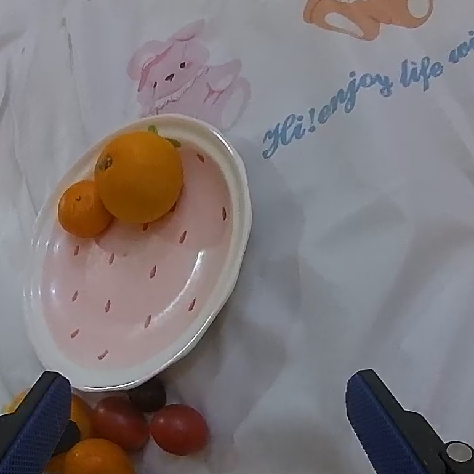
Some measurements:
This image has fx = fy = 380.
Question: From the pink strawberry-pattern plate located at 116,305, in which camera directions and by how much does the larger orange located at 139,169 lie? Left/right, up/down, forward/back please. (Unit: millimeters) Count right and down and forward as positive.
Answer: (23, -86, -36)

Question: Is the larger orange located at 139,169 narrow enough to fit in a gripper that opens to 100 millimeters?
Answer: Yes.

